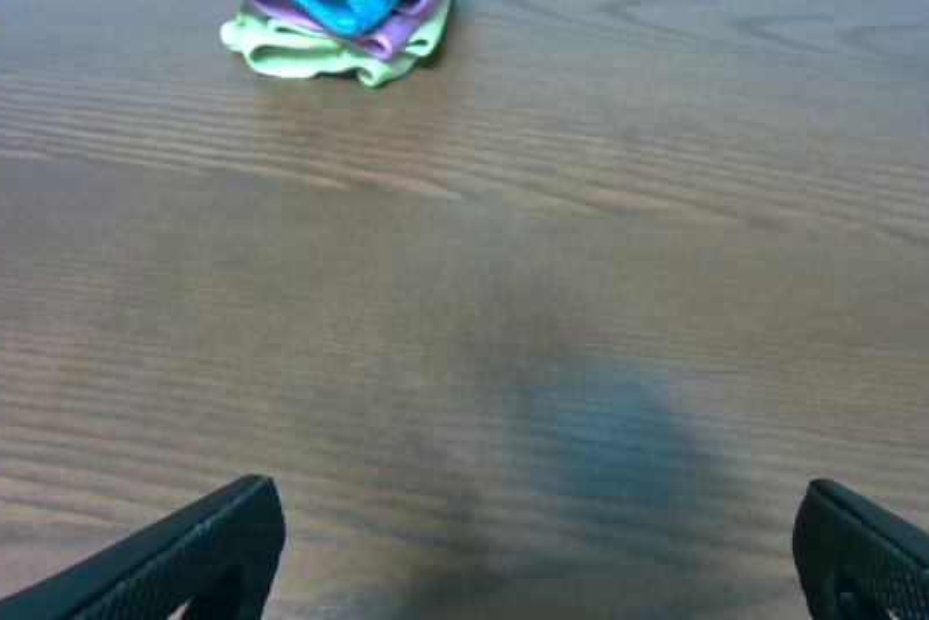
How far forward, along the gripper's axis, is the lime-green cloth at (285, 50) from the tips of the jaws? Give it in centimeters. 31.1 cm
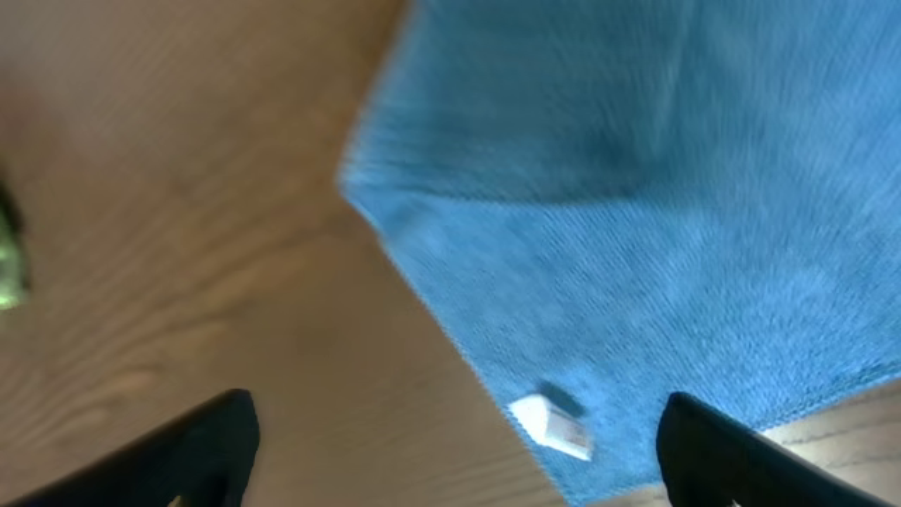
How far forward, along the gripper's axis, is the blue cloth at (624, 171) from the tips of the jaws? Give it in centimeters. 9.0 cm
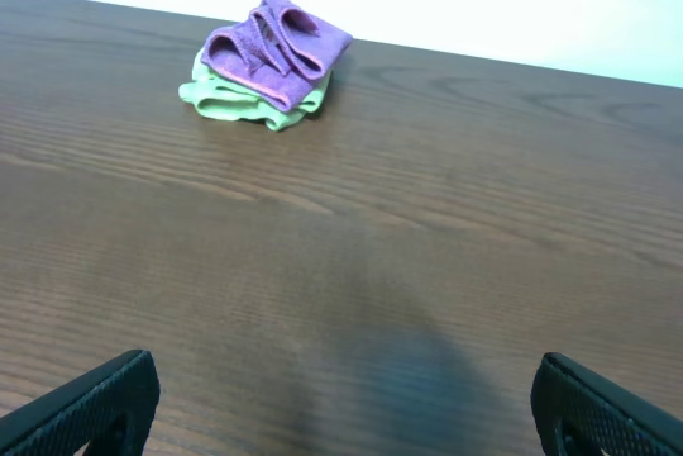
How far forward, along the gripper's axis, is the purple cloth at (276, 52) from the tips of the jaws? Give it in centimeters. 32.3 cm
